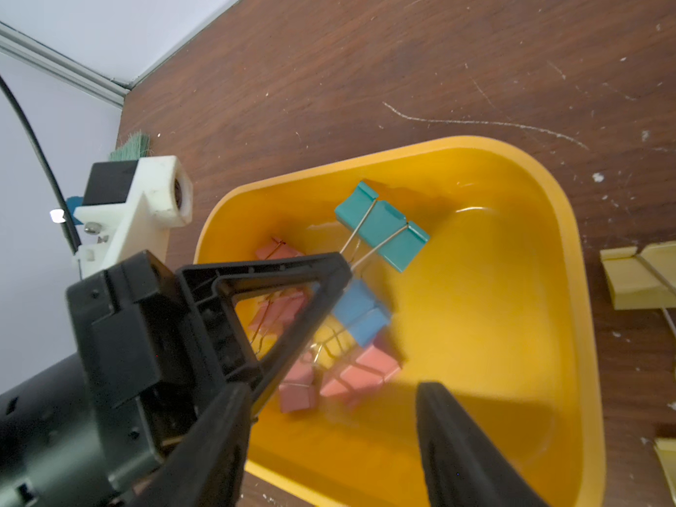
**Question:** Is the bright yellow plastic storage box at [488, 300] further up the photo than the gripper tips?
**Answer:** yes

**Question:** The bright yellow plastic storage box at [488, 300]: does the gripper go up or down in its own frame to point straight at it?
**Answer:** down

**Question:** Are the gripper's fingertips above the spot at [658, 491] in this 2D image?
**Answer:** yes

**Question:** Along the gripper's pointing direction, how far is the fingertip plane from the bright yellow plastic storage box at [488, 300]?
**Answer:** 9.1 centimeters

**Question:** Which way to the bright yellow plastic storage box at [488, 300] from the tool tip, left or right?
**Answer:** right

